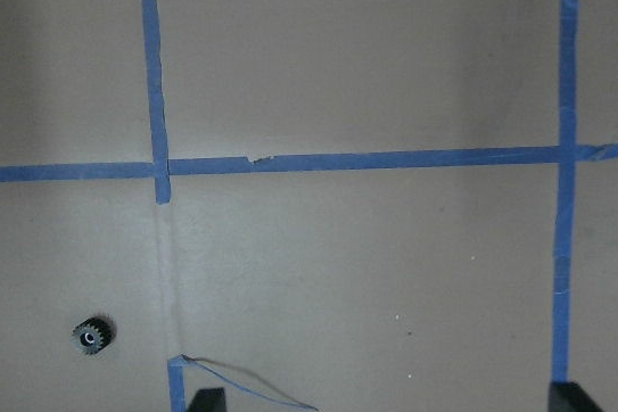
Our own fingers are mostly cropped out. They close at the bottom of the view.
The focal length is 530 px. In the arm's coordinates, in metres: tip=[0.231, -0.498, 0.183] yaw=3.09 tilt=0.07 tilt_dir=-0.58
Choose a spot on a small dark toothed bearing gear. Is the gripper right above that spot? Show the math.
Small dark toothed bearing gear: at (93, 334)
Where the gripper would land: (382, 277)
Gap right in the image ~ -0.185 m
Gap up in the image ~ -0.034 m
Image right, in the arm's axes = (cos(yaw), sin(yaw)) = (cos(3.09), sin(3.09)) = (-0.999, 0.052)
Image up, in the arm's axes = (-sin(yaw), cos(yaw)) = (-0.052, -0.999)
Move = gap right * image right + gap up * image up = -0.185 * (-0.999, 0.052) + (-0.034) * (-0.052, -0.999) = (0.187, 0.024) m
Goal = tip + move = (0.231, -0.498) + (0.187, 0.024) = (0.418, -0.474) m
Distance to move = sqrt(0.187**2 + 0.024**2) = 0.189 m
Lined up (within 0.02 m)? 0.189 >= 0.02, so no
